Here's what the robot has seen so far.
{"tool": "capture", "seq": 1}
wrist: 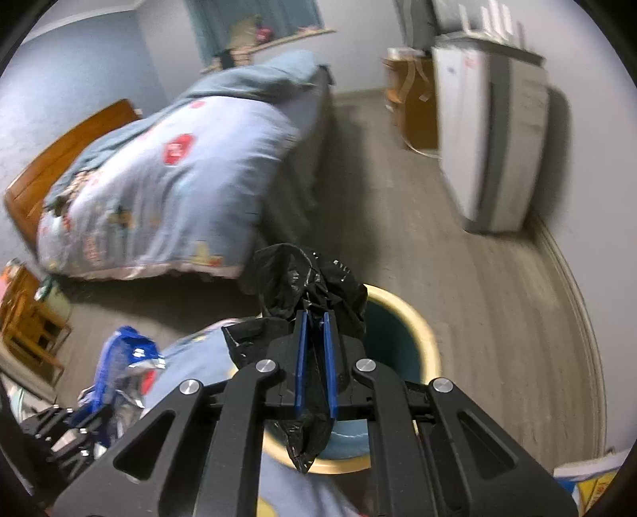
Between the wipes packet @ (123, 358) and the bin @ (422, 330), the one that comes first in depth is the wipes packet.
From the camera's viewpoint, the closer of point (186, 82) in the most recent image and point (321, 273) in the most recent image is point (321, 273) in the most recent image.
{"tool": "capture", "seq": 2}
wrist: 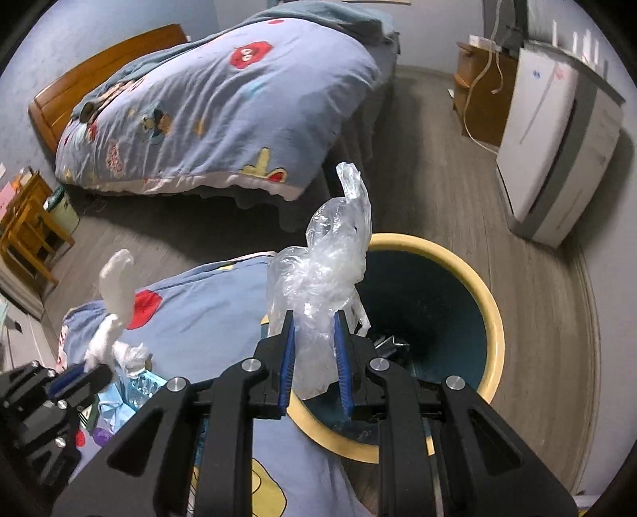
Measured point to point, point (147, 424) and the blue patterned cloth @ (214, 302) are 27.1 cm apart.
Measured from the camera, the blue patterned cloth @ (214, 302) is 30.3 cm away.
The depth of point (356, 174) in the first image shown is 106.3 cm.
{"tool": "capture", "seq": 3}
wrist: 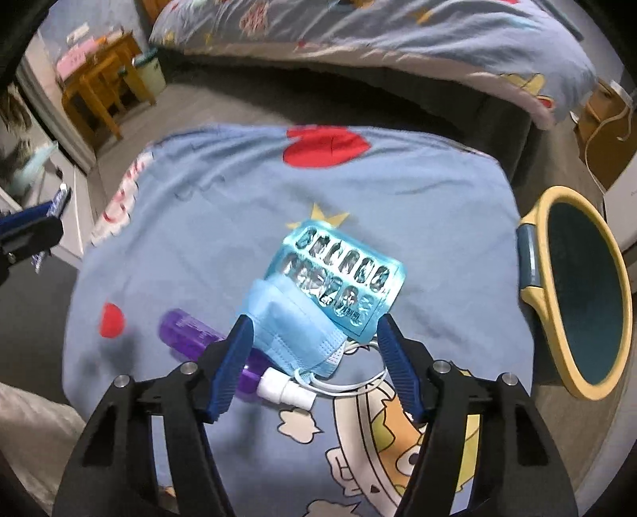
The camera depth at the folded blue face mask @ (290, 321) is 15.4 cm.
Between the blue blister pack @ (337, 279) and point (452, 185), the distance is 15.6 cm.
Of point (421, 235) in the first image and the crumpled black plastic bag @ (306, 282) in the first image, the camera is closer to the crumpled black plastic bag @ (306, 282) in the first image.
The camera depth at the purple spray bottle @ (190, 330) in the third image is 15.7 cm.
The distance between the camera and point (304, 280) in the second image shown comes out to 12.5 cm.
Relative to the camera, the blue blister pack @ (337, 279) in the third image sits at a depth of 18.1 cm.
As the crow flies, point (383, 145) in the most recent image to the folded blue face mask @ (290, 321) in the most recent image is 20.4 cm.
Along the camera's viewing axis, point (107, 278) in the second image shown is 12.0 cm out.
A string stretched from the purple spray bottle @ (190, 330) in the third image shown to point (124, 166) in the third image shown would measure 92.1 cm.
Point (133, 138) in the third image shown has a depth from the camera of 75.0 cm.
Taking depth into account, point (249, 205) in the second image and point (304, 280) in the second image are 44.6 cm apart.
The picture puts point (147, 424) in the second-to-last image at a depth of 4.6 cm.
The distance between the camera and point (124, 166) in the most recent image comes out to 67.3 cm.
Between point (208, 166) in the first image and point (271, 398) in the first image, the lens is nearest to point (271, 398) in the first image.
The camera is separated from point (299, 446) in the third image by 14.0 cm.
